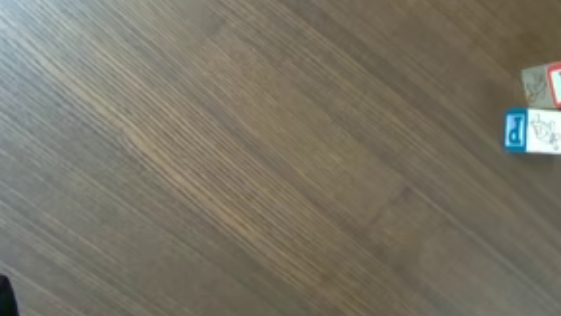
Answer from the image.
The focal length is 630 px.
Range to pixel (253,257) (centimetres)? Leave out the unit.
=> 41.3
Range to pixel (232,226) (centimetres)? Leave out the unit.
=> 41.0
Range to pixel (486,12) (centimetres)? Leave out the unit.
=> 44.0
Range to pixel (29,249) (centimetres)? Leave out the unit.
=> 38.7
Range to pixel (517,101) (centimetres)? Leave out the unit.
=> 44.7
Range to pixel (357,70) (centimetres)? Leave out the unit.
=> 42.2
